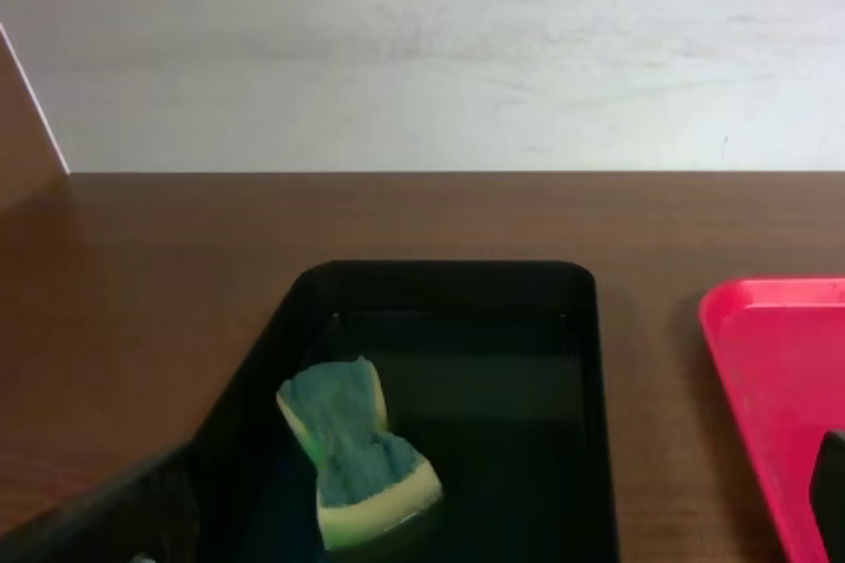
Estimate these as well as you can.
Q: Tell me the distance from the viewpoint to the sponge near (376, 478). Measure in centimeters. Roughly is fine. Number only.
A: 26
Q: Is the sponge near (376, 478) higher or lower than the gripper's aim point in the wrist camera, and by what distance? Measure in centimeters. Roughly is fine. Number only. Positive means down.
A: +13
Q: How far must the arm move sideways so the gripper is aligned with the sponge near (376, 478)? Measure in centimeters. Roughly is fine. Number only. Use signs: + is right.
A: -6
